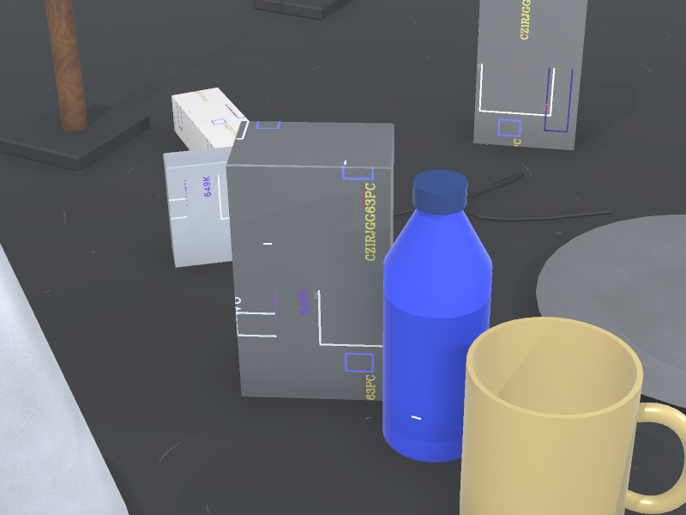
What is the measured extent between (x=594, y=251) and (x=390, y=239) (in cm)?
25.0

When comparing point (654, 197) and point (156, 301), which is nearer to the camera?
point (156, 301)

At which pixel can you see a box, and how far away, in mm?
[310,256], 730 mm

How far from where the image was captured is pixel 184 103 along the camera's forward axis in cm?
111.2

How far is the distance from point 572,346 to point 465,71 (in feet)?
2.109

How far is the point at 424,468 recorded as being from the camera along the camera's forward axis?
724mm

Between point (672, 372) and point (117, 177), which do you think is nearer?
point (672, 372)

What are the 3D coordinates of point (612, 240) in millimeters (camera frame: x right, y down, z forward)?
(207, -13, 931)

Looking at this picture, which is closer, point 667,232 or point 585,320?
point 585,320

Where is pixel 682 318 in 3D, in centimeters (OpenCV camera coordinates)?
(23.9, 4.3, 85.3)

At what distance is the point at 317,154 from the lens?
2.337 ft

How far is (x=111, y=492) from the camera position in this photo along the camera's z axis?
420 millimetres

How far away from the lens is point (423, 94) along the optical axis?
1.219 m

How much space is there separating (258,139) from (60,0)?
1.335 ft

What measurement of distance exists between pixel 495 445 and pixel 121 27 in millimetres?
925

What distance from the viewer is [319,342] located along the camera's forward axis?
76.1 cm

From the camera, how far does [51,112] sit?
1.154 m

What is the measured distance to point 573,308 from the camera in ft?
2.793
